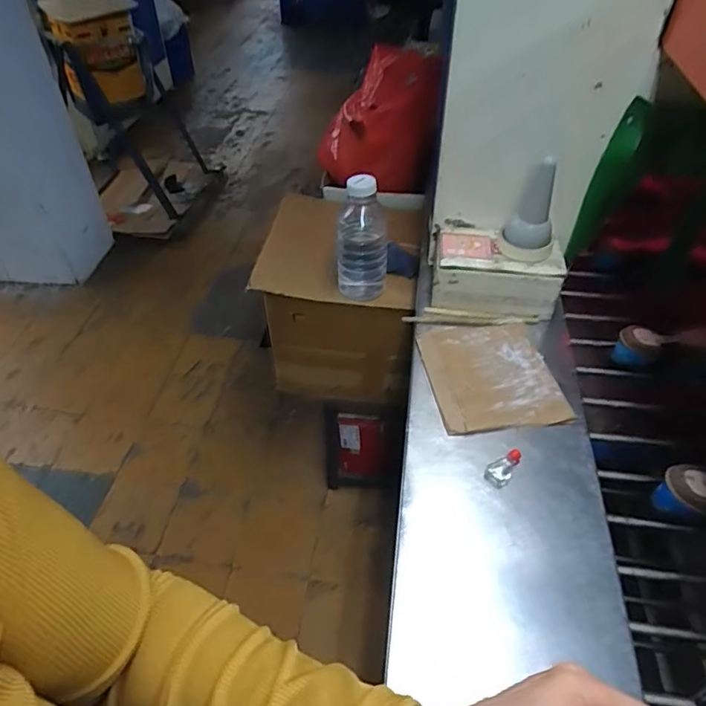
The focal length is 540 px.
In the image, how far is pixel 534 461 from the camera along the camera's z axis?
682mm

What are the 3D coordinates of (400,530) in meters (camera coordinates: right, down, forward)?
(0.054, 0.203, 0.616)

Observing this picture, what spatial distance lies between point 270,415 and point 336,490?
336mm

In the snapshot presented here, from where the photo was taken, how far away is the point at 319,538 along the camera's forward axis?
4.634 ft

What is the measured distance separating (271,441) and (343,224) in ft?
2.944

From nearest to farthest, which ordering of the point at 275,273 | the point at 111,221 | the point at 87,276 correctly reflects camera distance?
the point at 275,273
the point at 87,276
the point at 111,221

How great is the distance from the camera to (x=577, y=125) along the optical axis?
0.772 meters

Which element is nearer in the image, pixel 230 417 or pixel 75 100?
pixel 230 417

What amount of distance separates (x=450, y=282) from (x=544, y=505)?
1.214 feet

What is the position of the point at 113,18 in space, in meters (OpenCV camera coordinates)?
(-0.904, -1.260, 2.029)

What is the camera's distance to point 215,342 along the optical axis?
202.5 cm

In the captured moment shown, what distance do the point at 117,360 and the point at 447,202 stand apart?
1555mm

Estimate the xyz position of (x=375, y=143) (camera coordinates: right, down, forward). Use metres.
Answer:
(0.052, -0.478, 1.228)

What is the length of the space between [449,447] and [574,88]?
518mm

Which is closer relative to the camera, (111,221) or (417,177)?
(417,177)

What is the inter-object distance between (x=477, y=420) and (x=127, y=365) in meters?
1.659

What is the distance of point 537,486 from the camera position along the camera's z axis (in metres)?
0.658

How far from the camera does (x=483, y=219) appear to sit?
897mm

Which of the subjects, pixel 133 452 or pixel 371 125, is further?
pixel 133 452

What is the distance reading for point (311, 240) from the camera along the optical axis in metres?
1.085

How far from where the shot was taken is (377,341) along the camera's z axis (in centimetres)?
109.9

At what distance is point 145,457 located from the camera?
1.690 metres

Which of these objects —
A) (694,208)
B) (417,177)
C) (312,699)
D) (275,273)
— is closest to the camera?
(312,699)
